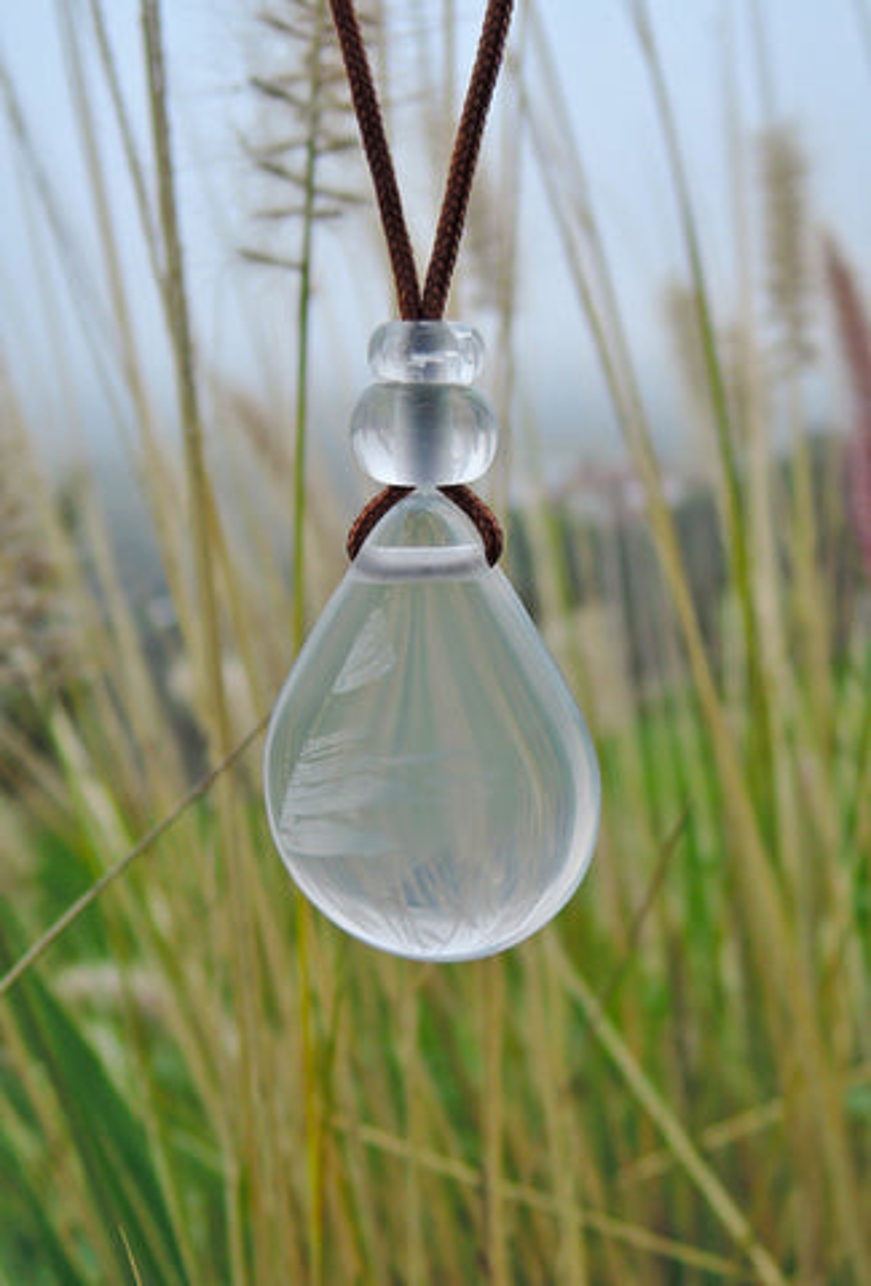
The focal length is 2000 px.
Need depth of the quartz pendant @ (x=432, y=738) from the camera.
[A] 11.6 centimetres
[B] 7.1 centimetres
[A] 11.6 centimetres
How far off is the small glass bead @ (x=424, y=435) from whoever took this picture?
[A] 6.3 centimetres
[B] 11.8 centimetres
[B] 11.8 centimetres
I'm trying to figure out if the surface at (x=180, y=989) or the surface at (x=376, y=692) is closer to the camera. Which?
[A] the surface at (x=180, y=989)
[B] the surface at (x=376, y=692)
[B] the surface at (x=376, y=692)
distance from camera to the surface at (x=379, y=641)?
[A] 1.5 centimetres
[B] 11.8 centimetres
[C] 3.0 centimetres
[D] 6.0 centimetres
[B] 11.8 centimetres
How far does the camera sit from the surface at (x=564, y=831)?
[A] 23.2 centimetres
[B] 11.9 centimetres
[B] 11.9 centimetres
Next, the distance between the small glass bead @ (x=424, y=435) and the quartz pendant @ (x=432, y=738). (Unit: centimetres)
1.8 centimetres.
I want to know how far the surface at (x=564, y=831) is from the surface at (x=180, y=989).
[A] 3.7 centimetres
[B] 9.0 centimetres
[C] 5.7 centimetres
[C] 5.7 centimetres
